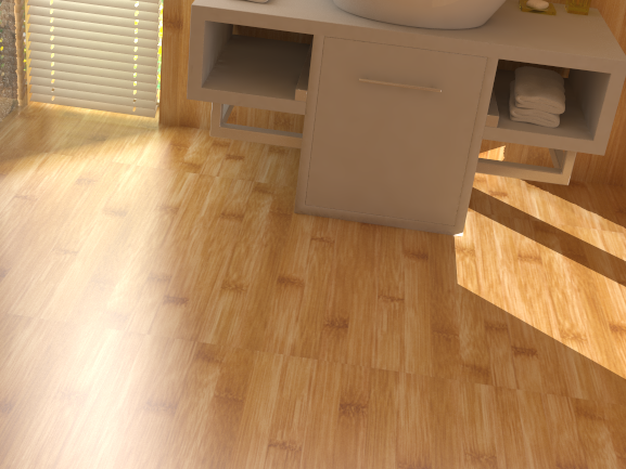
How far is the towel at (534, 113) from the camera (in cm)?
270.4
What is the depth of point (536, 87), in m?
2.670
